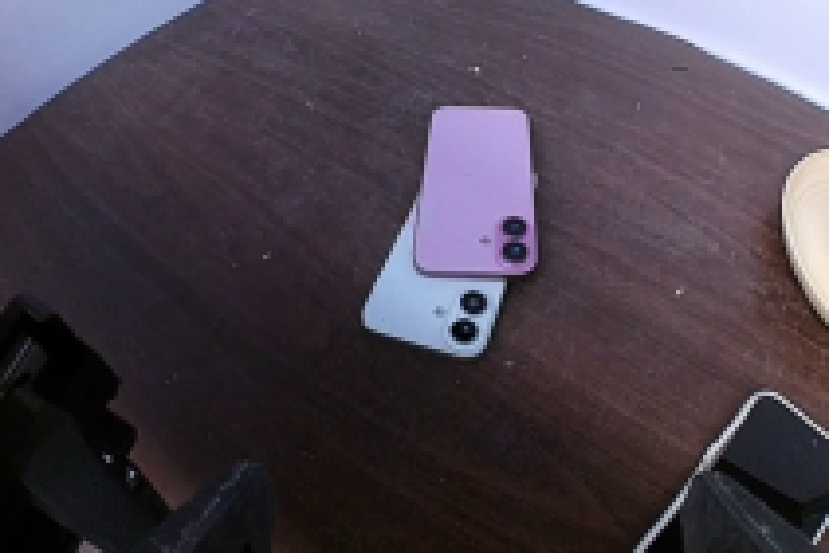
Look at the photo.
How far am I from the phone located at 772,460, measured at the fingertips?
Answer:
8.4 in
